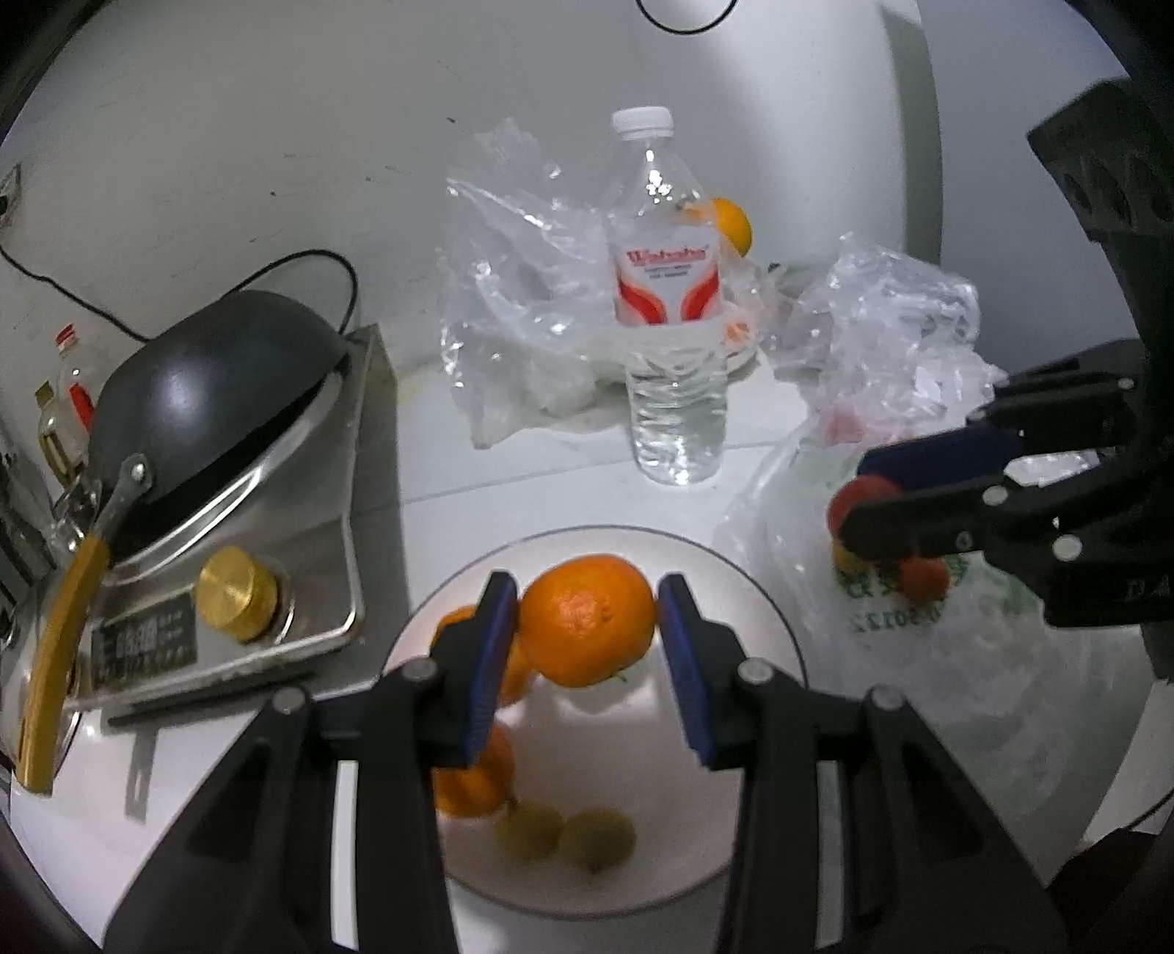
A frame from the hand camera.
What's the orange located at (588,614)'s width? 3.8 centimetres
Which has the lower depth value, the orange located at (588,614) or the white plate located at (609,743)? the orange
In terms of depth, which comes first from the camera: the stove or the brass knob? the brass knob
